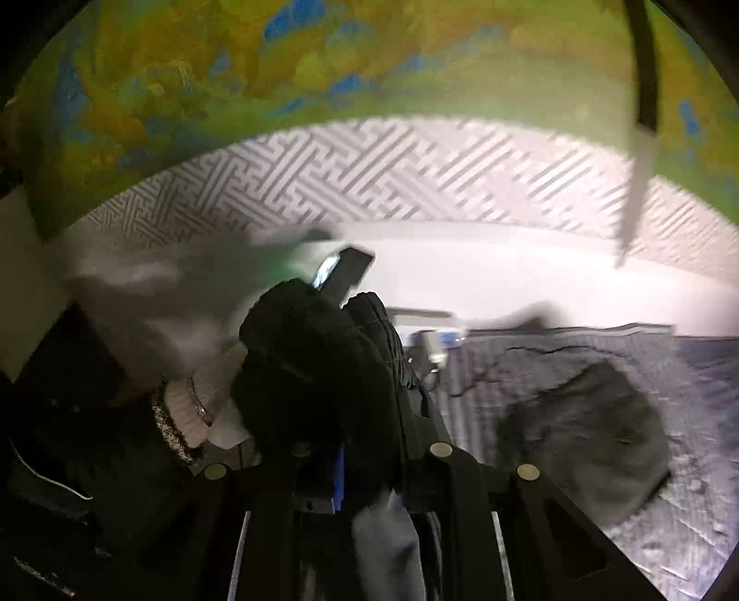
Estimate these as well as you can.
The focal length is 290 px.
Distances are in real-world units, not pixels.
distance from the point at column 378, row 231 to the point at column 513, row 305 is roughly 12 inches
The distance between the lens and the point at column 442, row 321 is 19 inches.
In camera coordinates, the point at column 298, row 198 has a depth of 14 inches.
